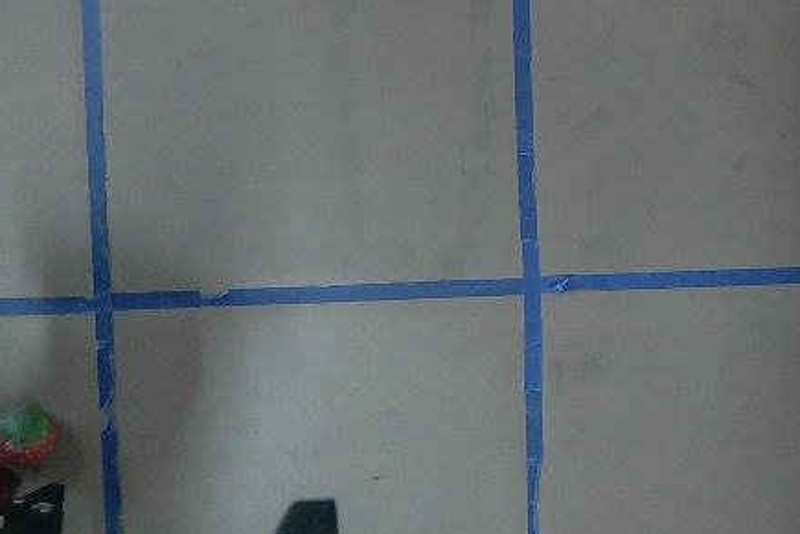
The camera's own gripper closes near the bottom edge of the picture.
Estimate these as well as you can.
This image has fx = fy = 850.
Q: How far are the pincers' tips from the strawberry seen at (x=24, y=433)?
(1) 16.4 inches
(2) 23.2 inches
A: 1
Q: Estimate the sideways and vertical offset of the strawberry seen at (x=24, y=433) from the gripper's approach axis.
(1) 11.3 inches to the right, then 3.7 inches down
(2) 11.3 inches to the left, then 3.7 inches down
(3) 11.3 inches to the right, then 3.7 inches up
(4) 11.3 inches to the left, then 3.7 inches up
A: 2
